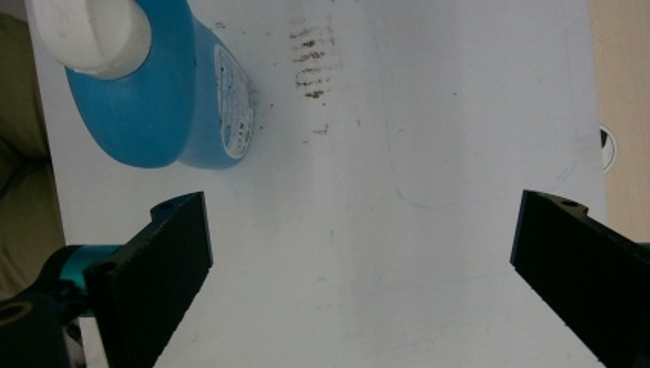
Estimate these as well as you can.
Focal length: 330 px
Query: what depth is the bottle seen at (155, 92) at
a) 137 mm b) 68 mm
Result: a
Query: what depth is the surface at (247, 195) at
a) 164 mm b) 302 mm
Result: b
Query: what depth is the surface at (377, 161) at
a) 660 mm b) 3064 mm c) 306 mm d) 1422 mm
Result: c
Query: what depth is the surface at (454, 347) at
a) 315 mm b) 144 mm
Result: a
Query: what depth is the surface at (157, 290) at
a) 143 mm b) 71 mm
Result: b
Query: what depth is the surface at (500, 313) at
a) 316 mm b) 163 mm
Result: a
